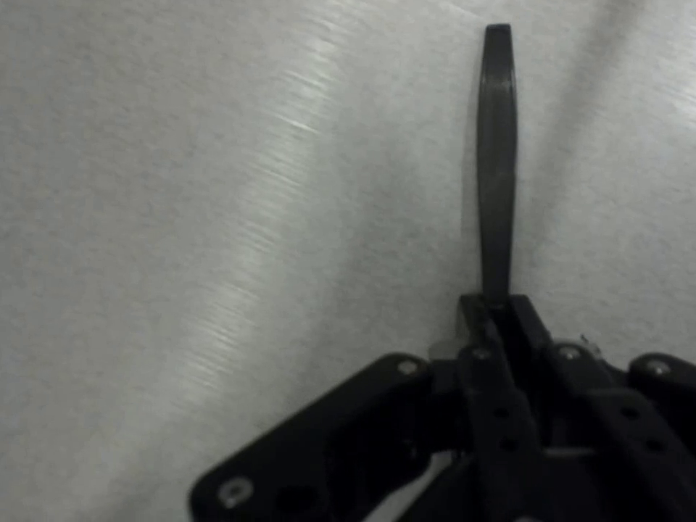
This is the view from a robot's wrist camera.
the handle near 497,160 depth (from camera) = 16 cm
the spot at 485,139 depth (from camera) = 16 cm
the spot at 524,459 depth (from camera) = 8 cm
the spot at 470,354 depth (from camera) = 12 cm
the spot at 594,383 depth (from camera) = 11 cm
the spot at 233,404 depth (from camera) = 19 cm
